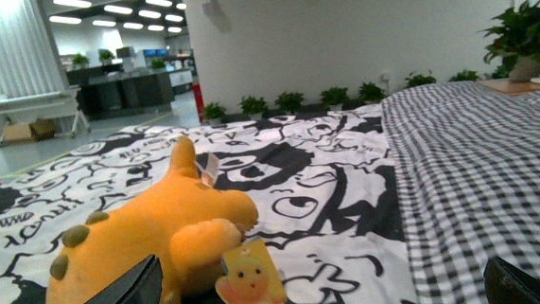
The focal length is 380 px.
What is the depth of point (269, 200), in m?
0.65
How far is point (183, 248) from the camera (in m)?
0.32
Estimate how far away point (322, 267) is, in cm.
39.8
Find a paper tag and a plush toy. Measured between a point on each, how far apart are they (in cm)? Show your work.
Paper tag: at (250, 288), depth ≈ 33.0 cm
Plush toy: at (182, 222), depth ≈ 34.3 cm
Difference across the image ≈ 8.4 cm
Depth difference = 34.3 - 33.0 = 1.3 cm
Straight-line distance = √(difference across the image² + depth difference²) = √(8.4² + 1.3²) = 8.5 cm
